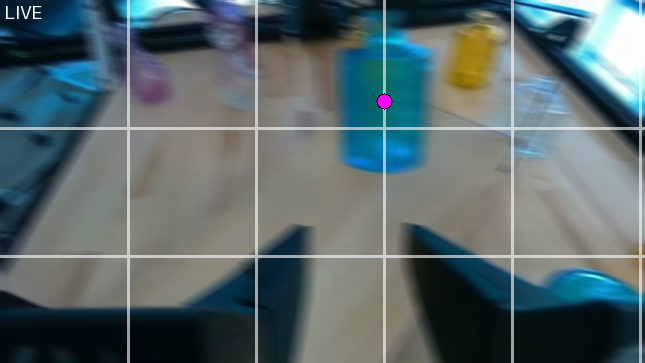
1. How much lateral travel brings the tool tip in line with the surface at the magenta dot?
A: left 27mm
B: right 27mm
B
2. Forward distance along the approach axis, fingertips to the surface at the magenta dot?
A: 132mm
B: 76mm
A
